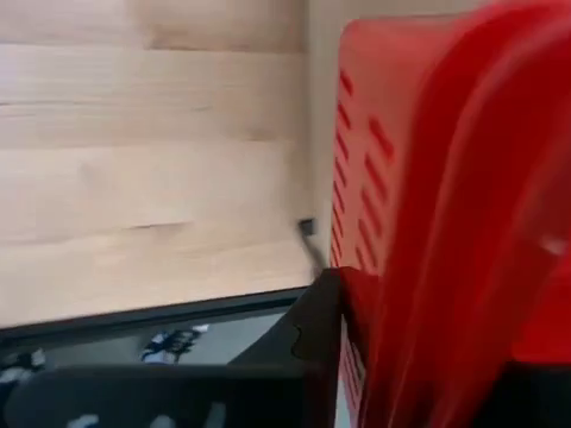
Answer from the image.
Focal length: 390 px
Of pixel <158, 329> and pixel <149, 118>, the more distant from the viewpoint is pixel <158, 329>.
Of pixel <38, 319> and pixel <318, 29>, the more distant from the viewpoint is pixel <38, 319>.
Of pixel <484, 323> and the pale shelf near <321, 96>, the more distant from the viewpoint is the pale shelf near <321, 96>.
